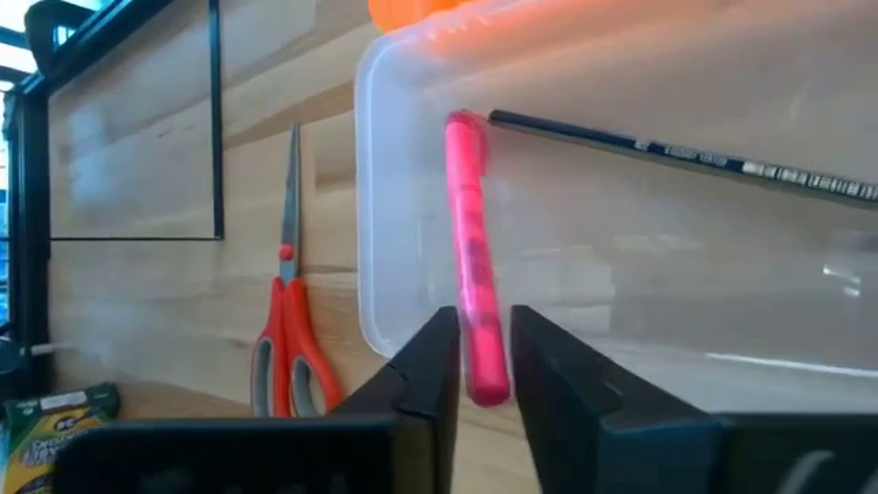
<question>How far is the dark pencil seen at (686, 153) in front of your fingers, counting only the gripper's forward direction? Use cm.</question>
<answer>6.0</answer>
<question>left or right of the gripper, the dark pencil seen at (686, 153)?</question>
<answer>right</answer>
